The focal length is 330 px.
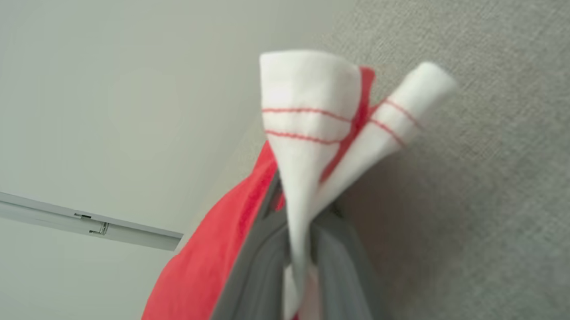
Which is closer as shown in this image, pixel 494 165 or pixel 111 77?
pixel 494 165

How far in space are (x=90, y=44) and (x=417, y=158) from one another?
1.868 feet

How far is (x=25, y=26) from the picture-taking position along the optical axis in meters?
0.488

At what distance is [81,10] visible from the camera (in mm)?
491

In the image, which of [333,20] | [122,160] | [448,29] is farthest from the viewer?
[122,160]

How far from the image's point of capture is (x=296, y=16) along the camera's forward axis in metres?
0.561

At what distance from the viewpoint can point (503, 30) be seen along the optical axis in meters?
0.117

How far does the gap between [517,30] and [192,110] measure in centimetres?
58.3

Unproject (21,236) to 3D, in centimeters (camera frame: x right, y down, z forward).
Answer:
(-57.7, 16.9, 72.3)

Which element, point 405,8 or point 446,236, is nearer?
point 446,236

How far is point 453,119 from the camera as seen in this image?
123 millimetres

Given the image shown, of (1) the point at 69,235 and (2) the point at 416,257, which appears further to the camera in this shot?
(1) the point at 69,235

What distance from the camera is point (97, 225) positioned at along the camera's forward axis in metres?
0.757

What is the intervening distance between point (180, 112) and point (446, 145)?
0.575 metres

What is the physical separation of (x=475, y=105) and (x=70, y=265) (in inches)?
37.39

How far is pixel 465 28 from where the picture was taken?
0.131m

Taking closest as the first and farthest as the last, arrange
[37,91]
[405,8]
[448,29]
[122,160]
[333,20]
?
[448,29] → [405,8] → [333,20] → [37,91] → [122,160]

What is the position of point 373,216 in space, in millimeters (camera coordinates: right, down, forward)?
(38, 24, 140)

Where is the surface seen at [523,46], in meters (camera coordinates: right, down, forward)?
(0.083, -0.039, 0.109)

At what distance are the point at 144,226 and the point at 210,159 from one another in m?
0.247

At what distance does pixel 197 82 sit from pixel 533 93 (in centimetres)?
56.4

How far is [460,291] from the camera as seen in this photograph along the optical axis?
104 mm

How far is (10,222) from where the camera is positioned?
69.4 centimetres
